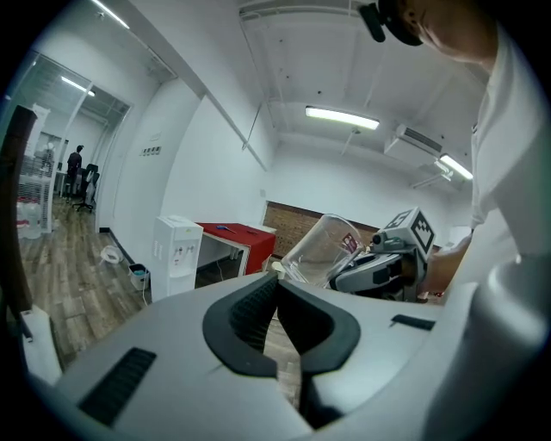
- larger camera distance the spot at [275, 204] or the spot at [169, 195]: The spot at [275, 204].
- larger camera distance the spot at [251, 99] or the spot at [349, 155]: The spot at [349, 155].
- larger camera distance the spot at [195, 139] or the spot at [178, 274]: The spot at [195, 139].
